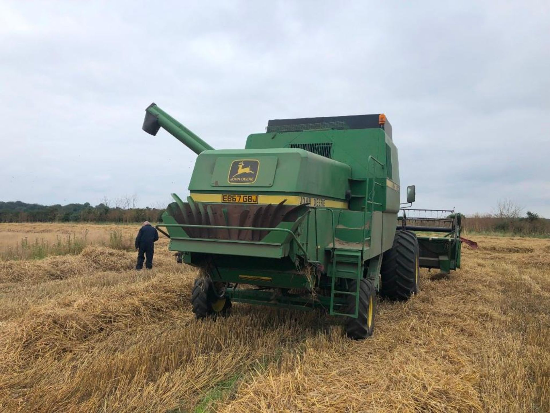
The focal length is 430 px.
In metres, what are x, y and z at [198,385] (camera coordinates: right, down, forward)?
(-0.63, 1.47, 3.56)

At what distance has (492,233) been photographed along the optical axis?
27484 millimetres

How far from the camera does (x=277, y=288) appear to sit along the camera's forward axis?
5.11 metres

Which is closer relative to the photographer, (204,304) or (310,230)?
(310,230)

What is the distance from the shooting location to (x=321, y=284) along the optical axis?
5188mm

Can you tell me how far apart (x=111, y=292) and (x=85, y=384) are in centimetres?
309

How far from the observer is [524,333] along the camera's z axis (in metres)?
5.07

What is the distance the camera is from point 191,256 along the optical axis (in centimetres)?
476

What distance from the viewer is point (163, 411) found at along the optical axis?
10.2 feet

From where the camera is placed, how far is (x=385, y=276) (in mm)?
6785

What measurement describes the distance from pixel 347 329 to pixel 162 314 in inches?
103

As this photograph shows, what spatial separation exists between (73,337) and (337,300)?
293 centimetres

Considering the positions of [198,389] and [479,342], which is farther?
[479,342]

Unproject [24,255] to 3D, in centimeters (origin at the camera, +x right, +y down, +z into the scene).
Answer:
(-659, 128, 1140)

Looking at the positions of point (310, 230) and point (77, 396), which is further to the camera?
point (310, 230)

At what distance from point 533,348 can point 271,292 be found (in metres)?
2.86

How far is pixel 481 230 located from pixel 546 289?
2406cm

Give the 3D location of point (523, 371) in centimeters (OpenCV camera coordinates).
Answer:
(213, 141, 371)

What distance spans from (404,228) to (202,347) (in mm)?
6516

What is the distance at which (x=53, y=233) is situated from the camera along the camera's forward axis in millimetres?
23266

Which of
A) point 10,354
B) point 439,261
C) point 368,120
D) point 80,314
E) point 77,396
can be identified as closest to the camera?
point 77,396

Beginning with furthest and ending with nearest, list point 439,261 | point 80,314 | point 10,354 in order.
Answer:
point 439,261 > point 80,314 > point 10,354

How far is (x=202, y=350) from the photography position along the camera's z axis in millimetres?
4387
